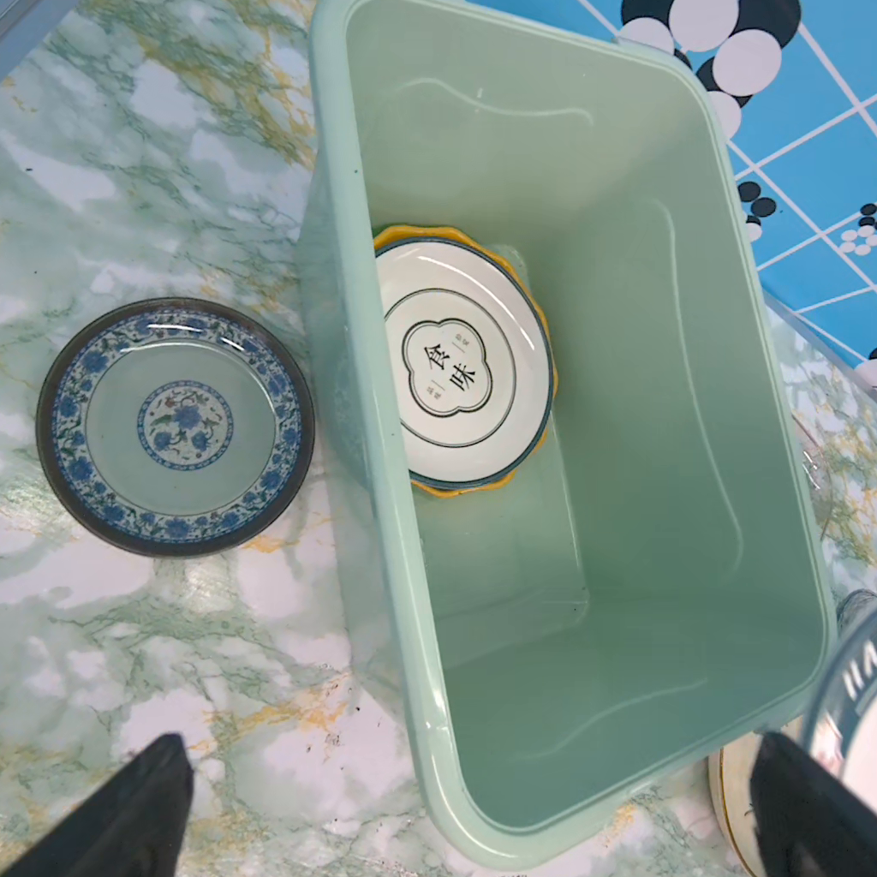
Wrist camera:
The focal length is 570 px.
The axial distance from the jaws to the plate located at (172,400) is 27 centimeters.
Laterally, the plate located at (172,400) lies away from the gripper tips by 18 centimeters to the left.
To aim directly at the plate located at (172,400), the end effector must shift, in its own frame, down.
